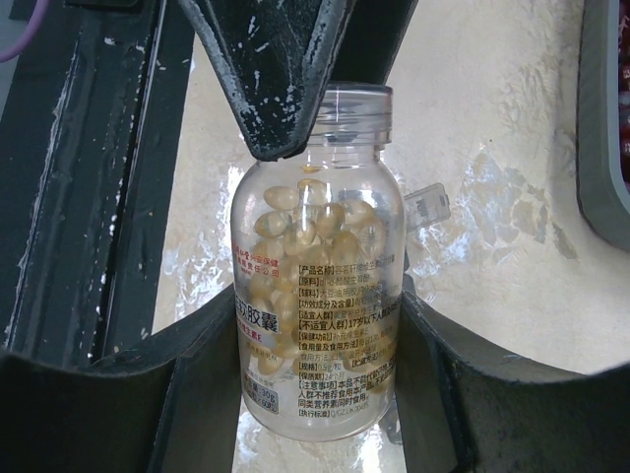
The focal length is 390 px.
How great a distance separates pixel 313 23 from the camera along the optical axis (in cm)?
7.7

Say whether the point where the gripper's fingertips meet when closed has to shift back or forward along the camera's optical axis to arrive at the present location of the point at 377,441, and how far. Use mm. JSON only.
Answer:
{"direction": "forward", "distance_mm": 129}

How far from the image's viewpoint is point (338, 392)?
0.104 m

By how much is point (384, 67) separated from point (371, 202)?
0.042 metres

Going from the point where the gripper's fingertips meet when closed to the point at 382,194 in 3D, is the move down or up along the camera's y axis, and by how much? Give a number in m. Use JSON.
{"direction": "up", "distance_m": 0.030}

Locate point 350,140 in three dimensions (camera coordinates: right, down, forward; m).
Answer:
(0.007, -0.025, 0.094)

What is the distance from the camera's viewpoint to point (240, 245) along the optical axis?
0.103 m

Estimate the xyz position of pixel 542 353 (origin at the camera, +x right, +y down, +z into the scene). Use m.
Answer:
(0.170, 0.085, 0.296)

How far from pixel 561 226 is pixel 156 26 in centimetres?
40.8

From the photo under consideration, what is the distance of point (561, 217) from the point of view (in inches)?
12.74

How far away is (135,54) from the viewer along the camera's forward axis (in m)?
0.351

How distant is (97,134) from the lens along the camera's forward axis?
1.079ft

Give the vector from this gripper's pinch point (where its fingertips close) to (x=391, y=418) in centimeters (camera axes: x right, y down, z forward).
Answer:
(4.8, 10.3, 11.5)

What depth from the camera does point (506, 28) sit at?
0.370 m

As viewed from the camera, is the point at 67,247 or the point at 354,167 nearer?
the point at 354,167

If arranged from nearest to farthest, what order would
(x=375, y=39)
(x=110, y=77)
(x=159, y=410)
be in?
(x=159, y=410), (x=375, y=39), (x=110, y=77)

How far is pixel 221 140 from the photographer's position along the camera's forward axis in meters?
0.334

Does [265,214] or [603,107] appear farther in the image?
[603,107]

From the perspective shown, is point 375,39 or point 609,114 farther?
point 609,114

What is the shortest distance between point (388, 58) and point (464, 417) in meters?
0.092

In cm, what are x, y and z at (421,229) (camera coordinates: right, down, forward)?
(8.1, -1.1, 31.6)

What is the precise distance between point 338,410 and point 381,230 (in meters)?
0.050

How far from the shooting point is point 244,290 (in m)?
0.105

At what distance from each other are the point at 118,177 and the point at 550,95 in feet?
1.280

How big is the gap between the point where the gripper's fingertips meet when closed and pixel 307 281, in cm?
5.4

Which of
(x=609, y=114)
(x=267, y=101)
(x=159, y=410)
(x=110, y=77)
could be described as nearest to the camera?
(x=159, y=410)

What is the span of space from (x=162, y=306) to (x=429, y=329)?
25.3 centimetres
